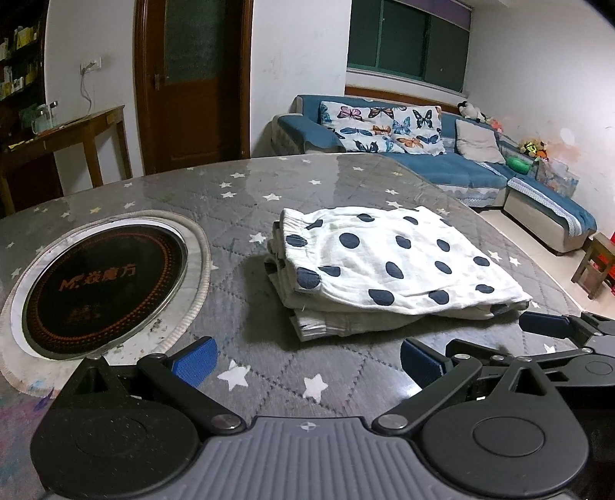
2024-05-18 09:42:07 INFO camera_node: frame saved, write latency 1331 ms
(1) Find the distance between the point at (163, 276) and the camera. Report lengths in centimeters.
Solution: 28.0
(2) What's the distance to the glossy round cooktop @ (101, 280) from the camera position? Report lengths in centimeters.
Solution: 26.7
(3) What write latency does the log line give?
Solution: The write latency was 1331 ms.
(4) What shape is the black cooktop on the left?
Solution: The cooktop is round.
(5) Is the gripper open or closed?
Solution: The gripper is open.
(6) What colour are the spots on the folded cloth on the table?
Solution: Dark navy blue
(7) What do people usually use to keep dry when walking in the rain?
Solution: An umbrella or a raincoat
